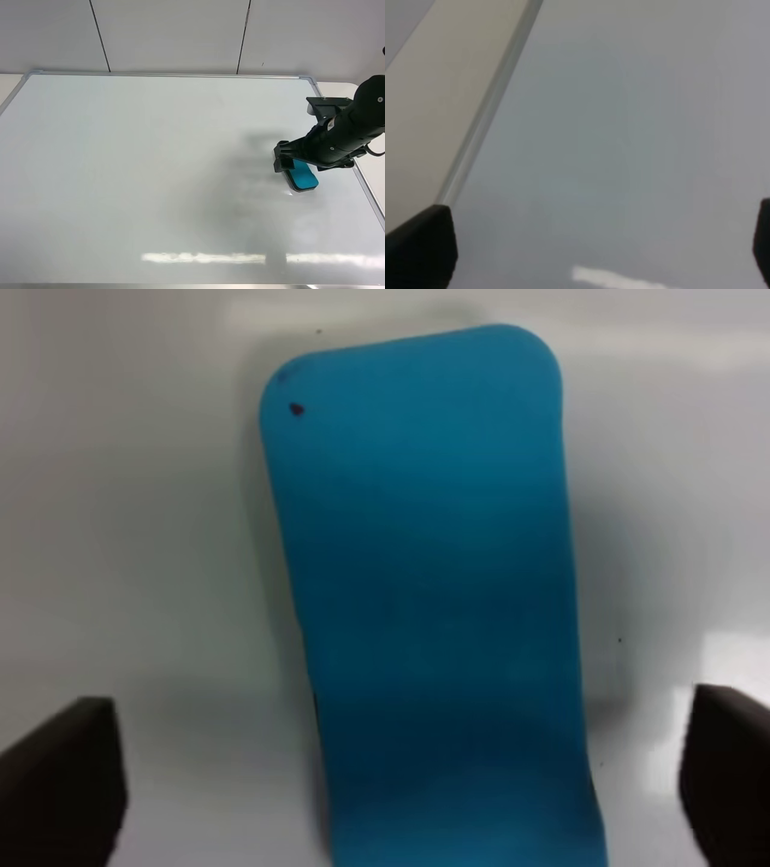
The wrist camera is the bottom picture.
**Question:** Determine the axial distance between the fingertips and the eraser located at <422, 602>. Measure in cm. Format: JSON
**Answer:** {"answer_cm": 2.5}

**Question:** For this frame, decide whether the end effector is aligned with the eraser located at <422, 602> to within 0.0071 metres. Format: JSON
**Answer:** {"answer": false}

